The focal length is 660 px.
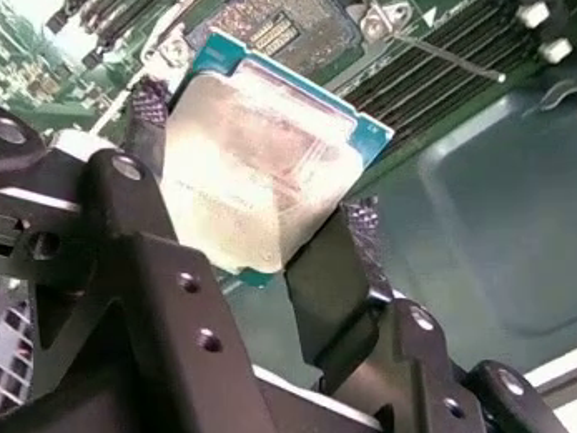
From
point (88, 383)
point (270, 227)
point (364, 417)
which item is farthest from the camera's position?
point (270, 227)

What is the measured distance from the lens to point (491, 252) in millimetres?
262

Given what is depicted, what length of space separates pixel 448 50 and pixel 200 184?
193mm

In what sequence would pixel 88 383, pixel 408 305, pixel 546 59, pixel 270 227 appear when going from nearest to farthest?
1. pixel 88 383
2. pixel 408 305
3. pixel 270 227
4. pixel 546 59

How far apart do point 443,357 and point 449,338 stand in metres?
0.132

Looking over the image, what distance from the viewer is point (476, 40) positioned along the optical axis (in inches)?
11.81

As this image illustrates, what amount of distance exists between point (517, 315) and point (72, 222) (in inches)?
6.90

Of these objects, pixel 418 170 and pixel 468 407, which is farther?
pixel 418 170

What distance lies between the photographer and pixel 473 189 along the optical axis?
29.4 centimetres

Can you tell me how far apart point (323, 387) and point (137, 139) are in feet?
0.196

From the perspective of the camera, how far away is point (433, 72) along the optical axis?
307 millimetres

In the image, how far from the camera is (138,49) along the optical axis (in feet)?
0.942

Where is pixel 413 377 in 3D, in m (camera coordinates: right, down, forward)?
(0.018, 0.024, 0.102)

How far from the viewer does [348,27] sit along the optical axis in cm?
29.0

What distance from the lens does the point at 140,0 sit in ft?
0.898

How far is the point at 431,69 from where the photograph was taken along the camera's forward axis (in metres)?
0.306

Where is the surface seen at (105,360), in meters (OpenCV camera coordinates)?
(-0.024, 0.019, 0.086)

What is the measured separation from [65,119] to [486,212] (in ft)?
0.623

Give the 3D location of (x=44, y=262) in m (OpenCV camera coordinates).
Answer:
(-0.039, 0.007, 0.101)

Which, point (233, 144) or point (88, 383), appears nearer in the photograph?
point (88, 383)

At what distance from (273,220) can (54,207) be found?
0.062 m

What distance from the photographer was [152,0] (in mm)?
274

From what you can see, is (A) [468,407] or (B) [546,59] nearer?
(A) [468,407]
